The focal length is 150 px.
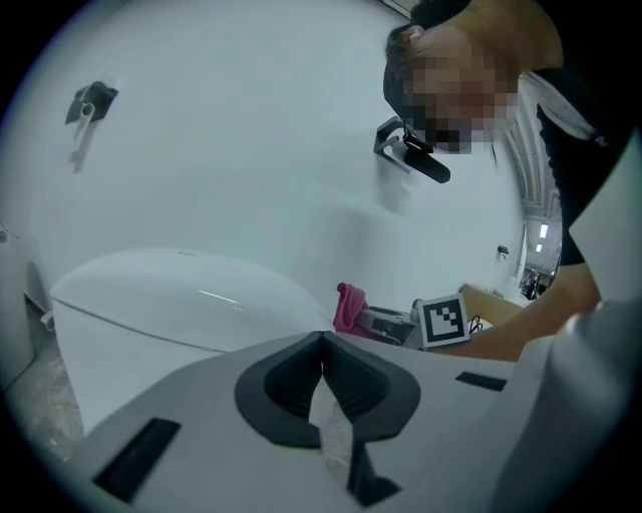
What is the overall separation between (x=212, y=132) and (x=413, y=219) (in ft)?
2.275

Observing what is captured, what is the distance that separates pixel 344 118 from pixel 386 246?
43.3cm

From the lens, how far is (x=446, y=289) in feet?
2.246

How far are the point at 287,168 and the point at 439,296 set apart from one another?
0.903 meters

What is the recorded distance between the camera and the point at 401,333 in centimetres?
20.5

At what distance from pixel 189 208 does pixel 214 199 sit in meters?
0.071

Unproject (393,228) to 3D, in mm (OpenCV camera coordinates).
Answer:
(257, -97, 485)

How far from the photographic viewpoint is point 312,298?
1.439ft

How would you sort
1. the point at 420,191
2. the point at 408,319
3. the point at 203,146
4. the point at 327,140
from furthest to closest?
1. the point at 420,191
2. the point at 327,140
3. the point at 203,146
4. the point at 408,319

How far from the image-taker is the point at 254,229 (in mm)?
360

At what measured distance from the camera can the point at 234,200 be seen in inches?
13.02

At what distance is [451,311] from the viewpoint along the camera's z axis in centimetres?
16.2

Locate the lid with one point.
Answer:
(180, 302)

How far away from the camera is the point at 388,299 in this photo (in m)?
0.543

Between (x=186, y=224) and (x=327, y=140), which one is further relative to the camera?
(x=327, y=140)

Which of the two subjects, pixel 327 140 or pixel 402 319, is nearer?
pixel 402 319

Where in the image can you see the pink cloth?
(348, 306)

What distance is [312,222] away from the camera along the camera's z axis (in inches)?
15.74

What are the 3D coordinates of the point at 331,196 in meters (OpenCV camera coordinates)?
(0.035, -0.166, 0.400)
